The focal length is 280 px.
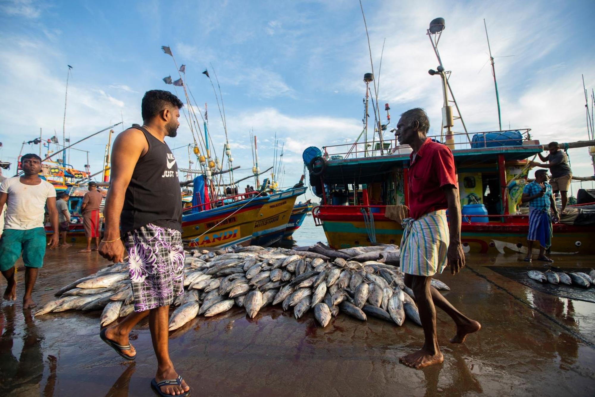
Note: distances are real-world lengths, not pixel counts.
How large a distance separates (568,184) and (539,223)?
7.09 feet

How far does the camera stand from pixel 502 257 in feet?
24.6

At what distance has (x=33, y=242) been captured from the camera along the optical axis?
3635mm

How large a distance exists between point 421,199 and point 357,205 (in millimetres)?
8783

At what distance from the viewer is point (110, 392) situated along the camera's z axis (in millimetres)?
1857

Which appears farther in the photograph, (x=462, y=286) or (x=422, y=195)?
(x=462, y=286)

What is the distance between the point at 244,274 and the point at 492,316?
3062 millimetres

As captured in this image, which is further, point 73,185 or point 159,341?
point 73,185

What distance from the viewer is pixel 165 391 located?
1.77 meters

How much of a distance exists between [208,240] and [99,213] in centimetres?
423

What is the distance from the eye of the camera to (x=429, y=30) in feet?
37.7

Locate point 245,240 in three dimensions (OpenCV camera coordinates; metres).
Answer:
(-2.09, 1.69, 11.21)

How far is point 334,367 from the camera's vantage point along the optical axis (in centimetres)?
212

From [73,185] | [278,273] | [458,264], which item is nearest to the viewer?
[458,264]

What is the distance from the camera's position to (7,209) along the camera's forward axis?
356 centimetres

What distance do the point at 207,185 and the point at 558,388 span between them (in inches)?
430

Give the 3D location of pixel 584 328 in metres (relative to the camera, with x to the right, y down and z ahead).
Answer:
(2.75, 1.25, 2.68)

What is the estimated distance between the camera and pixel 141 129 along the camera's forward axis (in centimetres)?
194

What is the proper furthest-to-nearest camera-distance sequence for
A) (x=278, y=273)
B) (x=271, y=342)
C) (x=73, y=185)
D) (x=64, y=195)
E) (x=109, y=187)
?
(x=73, y=185) → (x=64, y=195) → (x=278, y=273) → (x=271, y=342) → (x=109, y=187)

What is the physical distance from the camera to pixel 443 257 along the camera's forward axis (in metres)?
2.20

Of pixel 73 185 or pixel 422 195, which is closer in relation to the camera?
pixel 422 195

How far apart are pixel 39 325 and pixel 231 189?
1037 cm

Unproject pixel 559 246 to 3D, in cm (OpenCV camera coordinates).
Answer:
(761, 139, 809)
